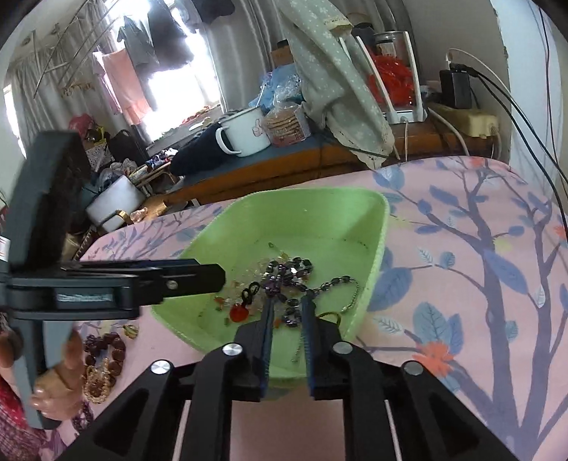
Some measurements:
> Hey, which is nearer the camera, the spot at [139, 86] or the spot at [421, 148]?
spot at [421, 148]
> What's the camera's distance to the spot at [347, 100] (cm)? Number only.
29.0
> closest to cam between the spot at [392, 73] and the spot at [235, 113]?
spot at [392, 73]
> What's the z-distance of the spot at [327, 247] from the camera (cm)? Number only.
22.2
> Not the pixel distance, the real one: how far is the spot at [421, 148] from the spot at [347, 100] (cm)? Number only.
13.4
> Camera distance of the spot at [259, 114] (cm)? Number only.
41.0
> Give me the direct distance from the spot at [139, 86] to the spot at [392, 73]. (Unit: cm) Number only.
172.8
